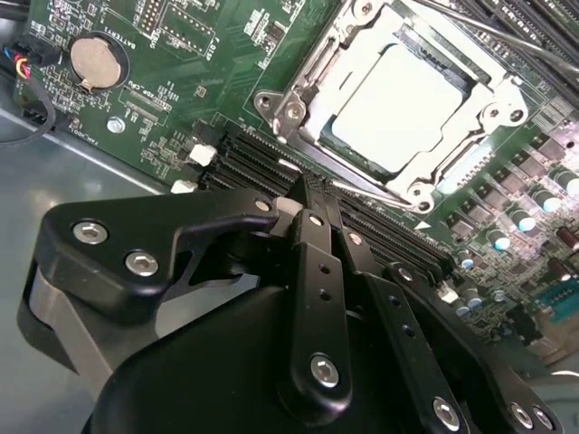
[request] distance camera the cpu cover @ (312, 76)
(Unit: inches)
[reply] I'd estimate 5.6 inches.
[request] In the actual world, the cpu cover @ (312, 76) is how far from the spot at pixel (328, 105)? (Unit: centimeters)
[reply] Roughly 1.3 centimeters in a straight line.
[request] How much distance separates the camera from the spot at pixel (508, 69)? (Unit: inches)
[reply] The spot at pixel (508, 69) sits about 5.6 inches away.
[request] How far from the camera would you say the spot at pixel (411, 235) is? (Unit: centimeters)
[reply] 19.0 centimeters, roughly.
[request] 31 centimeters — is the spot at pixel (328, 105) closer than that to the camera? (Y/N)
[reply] Y
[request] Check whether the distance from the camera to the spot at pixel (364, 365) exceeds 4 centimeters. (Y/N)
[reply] Y
